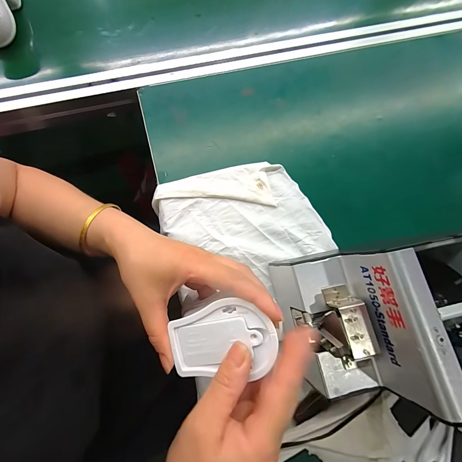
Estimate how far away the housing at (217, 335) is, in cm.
22.0
